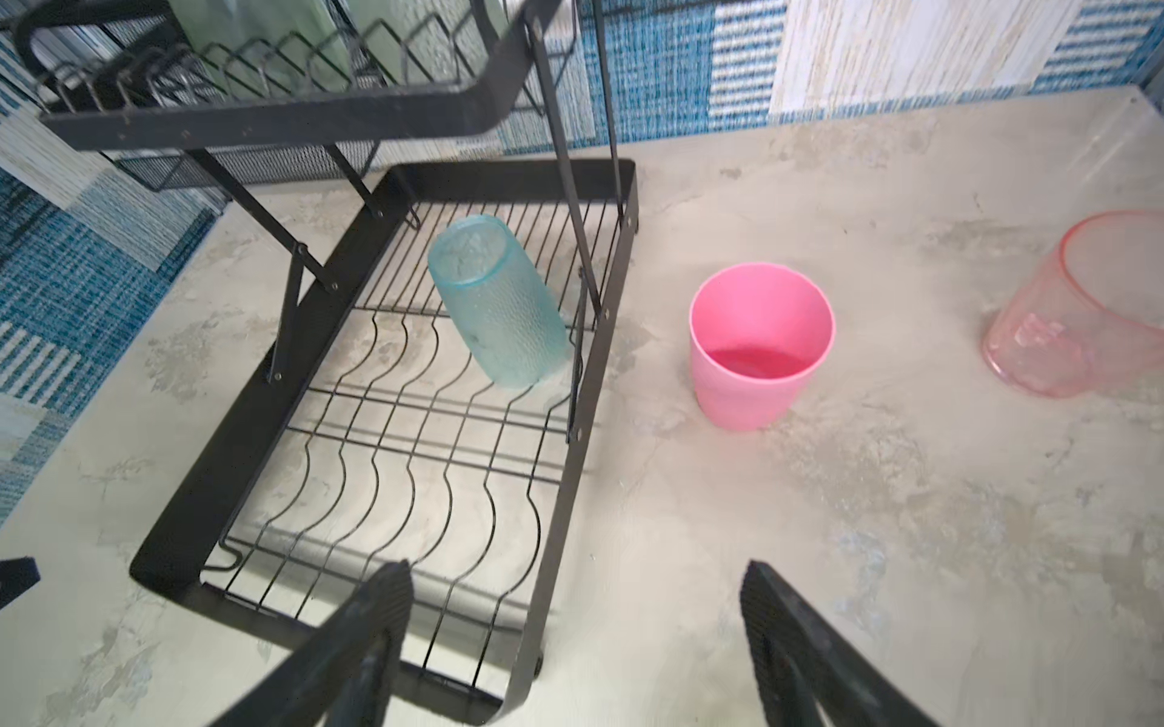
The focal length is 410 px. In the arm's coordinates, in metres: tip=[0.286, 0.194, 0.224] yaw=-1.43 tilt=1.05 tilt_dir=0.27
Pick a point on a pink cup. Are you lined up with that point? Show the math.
Pink cup: pixel (758, 346)
Where the gripper would land if lowered vertically: (642, 621)
Offset right in the picture ≈ 0.107 m
Offset up in the picture ≈ 0.170 m
Picture right, in the arm's axes = (cos(yaw), sin(yaw)) = (cos(-1.43), sin(-1.43)) = (0.140, -0.990)
Picture up, in the arm's axes = (-sin(yaw), cos(yaw)) = (0.990, 0.140)
Move = offset right × picture right + offset up × picture up = 0.107 × (0.140, -0.990) + 0.170 × (0.990, 0.140) = (0.183, -0.082) m
Goal = tip + move = (0.286, 0.194) + (0.183, -0.082) = (0.469, 0.112) m
Distance to move = √(0.183² + (-0.082)²) = 0.201 m
Lined up (within 0.02 m)? 0.201 ≥ 0.02, so no
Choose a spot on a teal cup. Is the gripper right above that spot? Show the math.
Teal cup: pixel (498, 302)
Where the gripper would land if lowered vertically: (642, 621)
Offset right in the picture ≈ -0.068 m
Offset up in the picture ≈ 0.164 m
Picture right, in the arm's axes = (cos(yaw), sin(yaw)) = (cos(-1.43), sin(-1.43)) = (0.140, -0.990)
Picture up, in the arm's axes = (-sin(yaw), cos(yaw)) = (0.990, 0.140)
Move = offset right × picture right + offset up × picture up = -0.068 × (0.140, -0.990) + 0.164 × (0.990, 0.140) = (0.153, 0.090) m
Goal = tip + move = (0.286, 0.194) + (0.153, 0.090) = (0.439, 0.284) m
Distance to move = √(0.153² + 0.090²) = 0.178 m
Lined up (within 0.02 m)? 0.178 ≥ 0.02, so no
